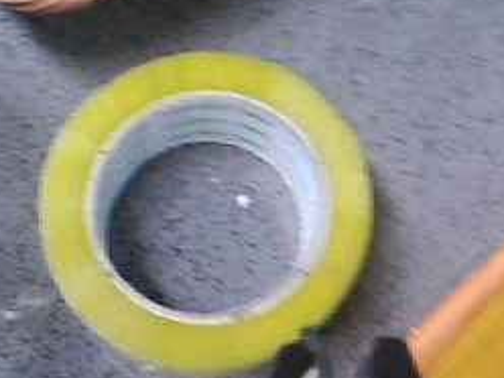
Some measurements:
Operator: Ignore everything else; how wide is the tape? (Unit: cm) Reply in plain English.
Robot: To fit around the tape, the fingers should spread 11 cm.
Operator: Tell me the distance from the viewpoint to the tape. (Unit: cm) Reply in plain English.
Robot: In camera coordinates, the tape has a depth of 35 cm.
